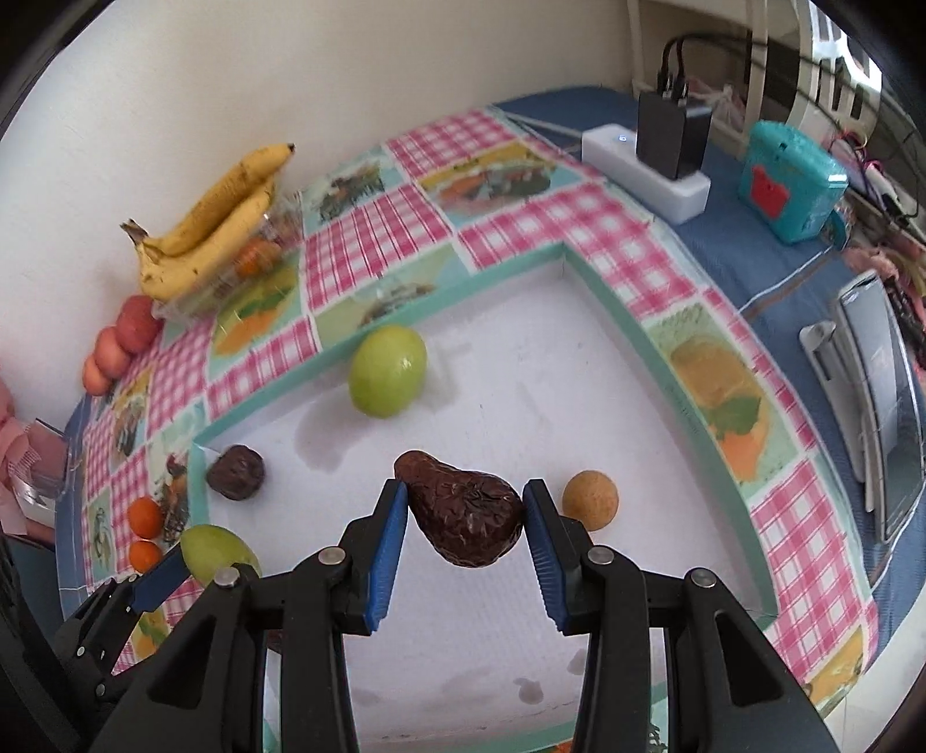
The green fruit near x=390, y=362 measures 40 millimetres across.
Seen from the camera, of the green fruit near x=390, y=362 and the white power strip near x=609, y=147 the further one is the white power strip.
